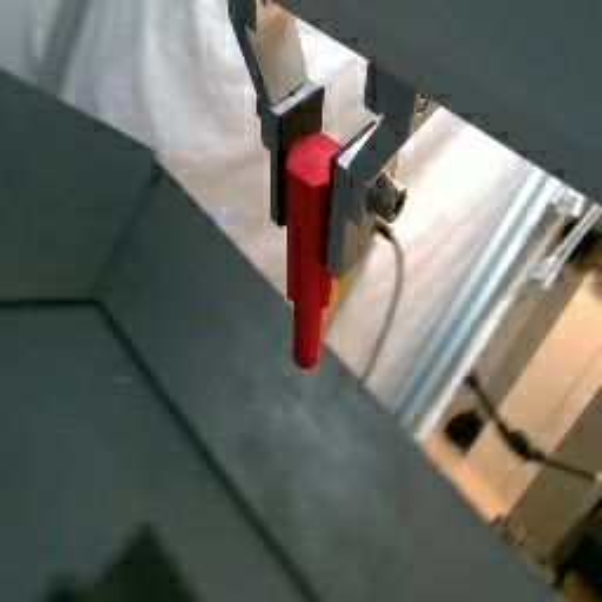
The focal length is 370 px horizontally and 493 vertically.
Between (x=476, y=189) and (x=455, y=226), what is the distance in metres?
0.05

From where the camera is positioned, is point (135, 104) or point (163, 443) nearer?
point (163, 443)

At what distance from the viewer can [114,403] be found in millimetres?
430

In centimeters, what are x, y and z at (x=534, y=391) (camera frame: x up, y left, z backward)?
(-56.3, -205.7, -311.3)

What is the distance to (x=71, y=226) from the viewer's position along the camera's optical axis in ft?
1.61

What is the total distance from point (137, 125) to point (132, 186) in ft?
0.58

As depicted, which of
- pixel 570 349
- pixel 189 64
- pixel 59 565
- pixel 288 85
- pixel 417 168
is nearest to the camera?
pixel 288 85

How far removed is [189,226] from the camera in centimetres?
59.8

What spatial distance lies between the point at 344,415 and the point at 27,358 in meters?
0.38

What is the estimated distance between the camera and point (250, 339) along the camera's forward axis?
53.2cm

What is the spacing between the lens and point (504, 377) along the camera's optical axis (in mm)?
3128

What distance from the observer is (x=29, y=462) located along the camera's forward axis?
0.32 metres

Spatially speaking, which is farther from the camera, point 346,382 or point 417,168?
point 417,168

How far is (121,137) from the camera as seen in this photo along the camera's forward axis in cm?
56.5

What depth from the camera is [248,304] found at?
1.813 feet

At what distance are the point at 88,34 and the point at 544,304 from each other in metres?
3.45

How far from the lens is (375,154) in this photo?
0.10 m

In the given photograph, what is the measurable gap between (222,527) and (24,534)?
7.35 inches

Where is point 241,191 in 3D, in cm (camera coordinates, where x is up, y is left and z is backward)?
(14.8, 9.3, -64.8)

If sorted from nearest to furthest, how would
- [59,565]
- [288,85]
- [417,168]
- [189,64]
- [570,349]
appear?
[288,85]
[59,565]
[417,168]
[189,64]
[570,349]

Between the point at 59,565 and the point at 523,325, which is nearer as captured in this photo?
the point at 59,565

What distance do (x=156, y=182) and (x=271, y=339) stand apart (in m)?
0.30

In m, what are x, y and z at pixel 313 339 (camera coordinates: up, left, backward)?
(-0.012, -0.009, -0.162)
